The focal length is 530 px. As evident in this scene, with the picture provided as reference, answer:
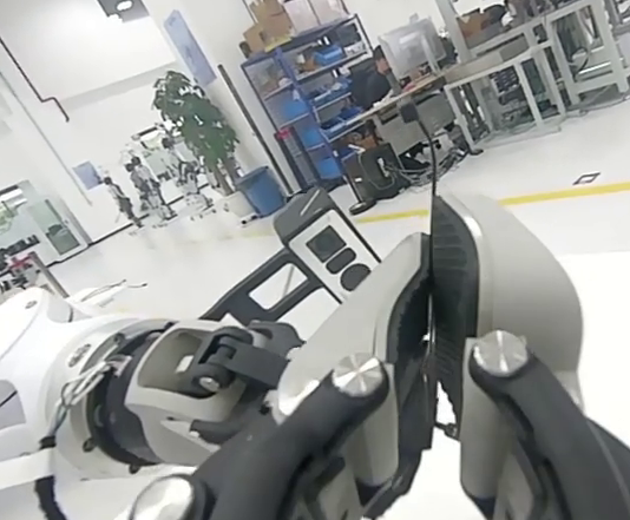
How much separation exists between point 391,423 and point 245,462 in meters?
0.023

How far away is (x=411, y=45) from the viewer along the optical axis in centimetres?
433.8

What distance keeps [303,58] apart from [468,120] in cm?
196.2

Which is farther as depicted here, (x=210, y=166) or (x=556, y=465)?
(x=210, y=166)

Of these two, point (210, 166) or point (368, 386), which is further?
point (210, 166)

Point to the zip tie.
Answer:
(434, 204)

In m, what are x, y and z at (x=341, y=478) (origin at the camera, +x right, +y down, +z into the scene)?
(0.005, 0.034, 0.085)

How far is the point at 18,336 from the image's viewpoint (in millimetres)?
301

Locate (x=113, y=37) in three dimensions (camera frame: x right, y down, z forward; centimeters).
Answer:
(-250.9, -296.0, 744.1)

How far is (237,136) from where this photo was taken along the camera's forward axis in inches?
240.58

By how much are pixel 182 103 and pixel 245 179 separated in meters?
1.122

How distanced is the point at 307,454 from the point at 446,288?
0.048 metres

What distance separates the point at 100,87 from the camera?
290.42 inches

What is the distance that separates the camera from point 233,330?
203 millimetres

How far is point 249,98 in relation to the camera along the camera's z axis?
5.775m

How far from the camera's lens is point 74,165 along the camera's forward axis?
7.253m

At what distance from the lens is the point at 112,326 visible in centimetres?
28.6
